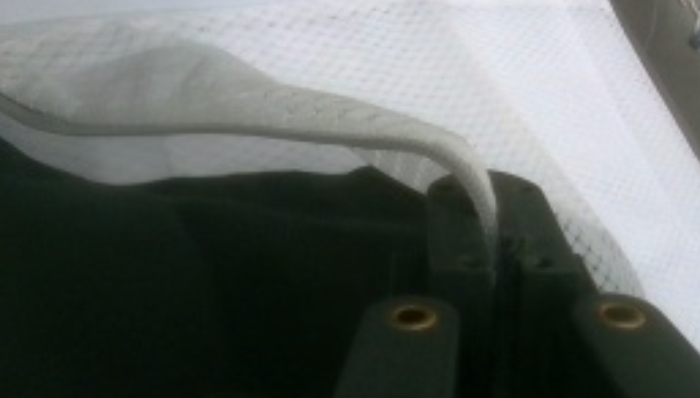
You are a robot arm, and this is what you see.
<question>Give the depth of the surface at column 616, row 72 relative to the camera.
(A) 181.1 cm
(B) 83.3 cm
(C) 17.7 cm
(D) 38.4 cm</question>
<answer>D</answer>
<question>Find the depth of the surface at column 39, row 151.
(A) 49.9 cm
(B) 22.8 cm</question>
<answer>B</answer>
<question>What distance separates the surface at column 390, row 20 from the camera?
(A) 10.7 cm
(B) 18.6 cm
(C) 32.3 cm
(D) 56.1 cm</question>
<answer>C</answer>
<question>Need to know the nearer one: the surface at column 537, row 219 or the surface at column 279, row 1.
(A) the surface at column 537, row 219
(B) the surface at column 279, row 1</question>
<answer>A</answer>
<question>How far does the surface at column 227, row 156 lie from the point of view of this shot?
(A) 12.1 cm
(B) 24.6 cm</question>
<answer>B</answer>
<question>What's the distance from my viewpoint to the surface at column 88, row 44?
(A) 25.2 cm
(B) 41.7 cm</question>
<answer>A</answer>
